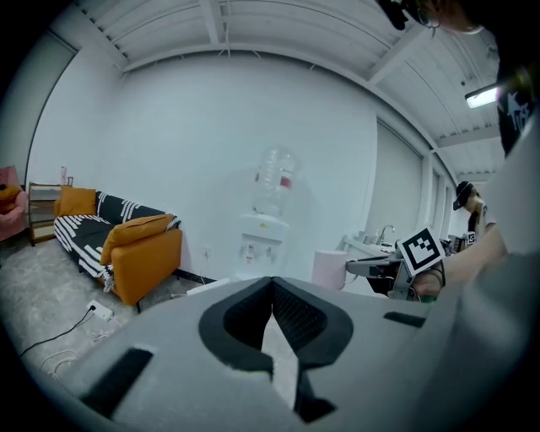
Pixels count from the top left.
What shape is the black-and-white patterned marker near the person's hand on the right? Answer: It's square.
Compared with the surface at (278, 246), is the cup at (329, 269) farther from the camera? Reply YES or NO. Answer: NO
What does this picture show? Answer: It shows a gripper's-eye view of a bright room with a sofa, a water dispenser and people working on the right.
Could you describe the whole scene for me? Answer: This is a wide fisheye view of a pale-walled room, with a gripper's dark jaws in the foreground. An orange sofa with a black-and-white throw is on the left, and a water dispenser stands against the back wall. On the right, a person's arm is beside a device with a black-and-white marker, and another person in a dark cap is further back.
Which has the larger depth value, the surface at (217, 131) or the surface at (276, 229)? Answer: The surface at (217, 131)
